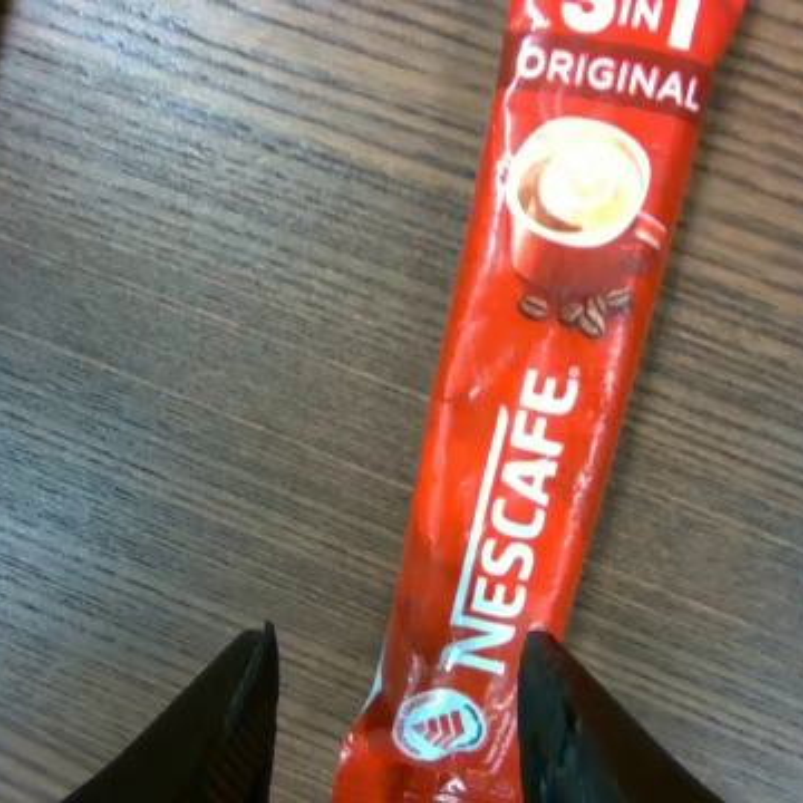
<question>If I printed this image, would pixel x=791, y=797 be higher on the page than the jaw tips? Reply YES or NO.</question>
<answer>NO</answer>
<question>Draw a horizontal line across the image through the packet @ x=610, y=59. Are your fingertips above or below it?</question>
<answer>below</answer>
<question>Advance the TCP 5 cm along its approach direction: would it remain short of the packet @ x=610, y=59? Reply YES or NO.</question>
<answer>NO</answer>
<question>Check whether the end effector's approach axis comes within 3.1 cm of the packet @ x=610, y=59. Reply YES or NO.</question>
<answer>NO</answer>
